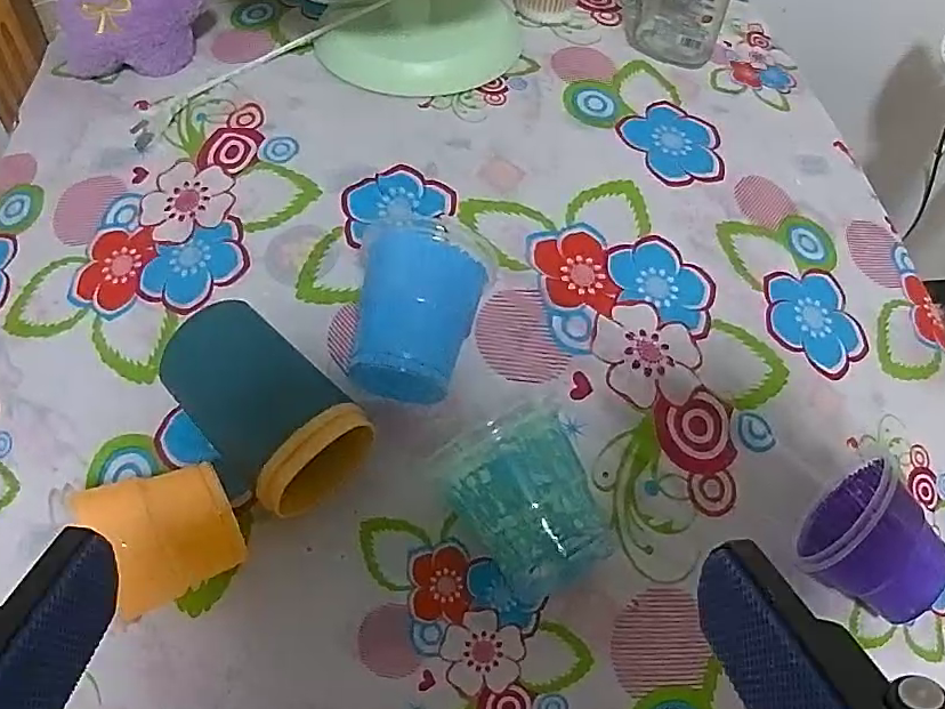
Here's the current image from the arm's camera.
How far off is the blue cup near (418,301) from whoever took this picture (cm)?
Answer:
About 35.0 centimeters.
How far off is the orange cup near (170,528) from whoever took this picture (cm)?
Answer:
About 29.4 centimeters.
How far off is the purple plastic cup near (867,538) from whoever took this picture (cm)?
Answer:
About 27.3 centimeters.
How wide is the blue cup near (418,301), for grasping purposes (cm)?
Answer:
Just about 6.0 centimeters.
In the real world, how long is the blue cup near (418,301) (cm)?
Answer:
Looks like 9.4 centimeters.
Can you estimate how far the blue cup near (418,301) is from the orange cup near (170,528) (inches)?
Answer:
Roughly 6.4 inches in a straight line.
